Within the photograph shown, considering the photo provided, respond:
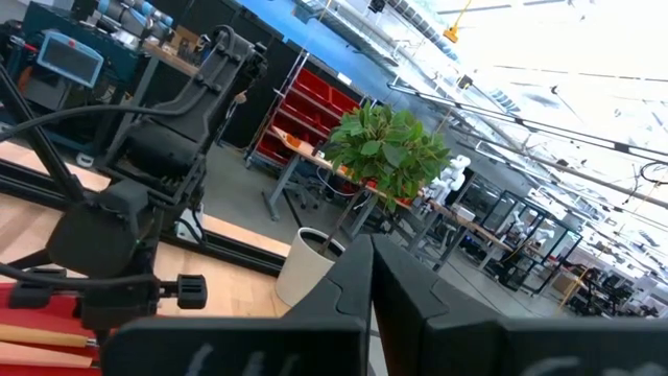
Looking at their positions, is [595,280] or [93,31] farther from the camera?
[595,280]

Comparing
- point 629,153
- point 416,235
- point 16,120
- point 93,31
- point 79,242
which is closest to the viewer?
point 79,242

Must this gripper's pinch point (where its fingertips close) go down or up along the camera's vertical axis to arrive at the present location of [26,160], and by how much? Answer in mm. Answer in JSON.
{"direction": "up", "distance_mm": 71}

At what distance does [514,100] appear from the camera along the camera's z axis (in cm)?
505.4

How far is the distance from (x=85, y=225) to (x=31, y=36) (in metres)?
2.501

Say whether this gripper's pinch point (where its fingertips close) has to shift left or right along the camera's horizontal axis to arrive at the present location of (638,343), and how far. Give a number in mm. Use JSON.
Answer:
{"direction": "right", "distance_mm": 21}

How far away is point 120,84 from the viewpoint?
2.283 metres

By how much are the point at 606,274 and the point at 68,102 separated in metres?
6.354

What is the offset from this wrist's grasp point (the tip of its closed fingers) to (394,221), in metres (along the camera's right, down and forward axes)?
(0.721, 0.378, 4.026)

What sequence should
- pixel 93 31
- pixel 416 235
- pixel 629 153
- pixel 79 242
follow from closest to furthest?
pixel 79 242
pixel 93 31
pixel 416 235
pixel 629 153

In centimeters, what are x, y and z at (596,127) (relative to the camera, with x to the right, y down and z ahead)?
(367.6, -86.2, 469.0)

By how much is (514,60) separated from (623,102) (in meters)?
1.418

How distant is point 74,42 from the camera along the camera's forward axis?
77.54 inches

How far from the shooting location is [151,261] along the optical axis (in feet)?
1.118

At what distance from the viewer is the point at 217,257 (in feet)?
2.203

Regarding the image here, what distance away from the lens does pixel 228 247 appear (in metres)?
0.703

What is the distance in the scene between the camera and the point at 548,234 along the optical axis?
4.895 metres

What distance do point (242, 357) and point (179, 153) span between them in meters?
0.329

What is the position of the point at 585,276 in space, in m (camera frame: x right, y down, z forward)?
(3.545, 1.225, 4.729)

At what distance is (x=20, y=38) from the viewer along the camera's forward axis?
191.6 cm

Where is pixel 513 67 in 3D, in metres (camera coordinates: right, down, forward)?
(2.571, -1.755, 4.823)

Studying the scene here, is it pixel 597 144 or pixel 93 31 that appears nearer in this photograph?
pixel 93 31

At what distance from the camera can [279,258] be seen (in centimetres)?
77.6

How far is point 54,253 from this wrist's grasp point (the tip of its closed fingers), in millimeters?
268

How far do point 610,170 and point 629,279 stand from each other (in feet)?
4.987

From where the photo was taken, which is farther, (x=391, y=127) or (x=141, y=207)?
(x=391, y=127)

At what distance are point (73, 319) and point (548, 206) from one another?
5.745 meters
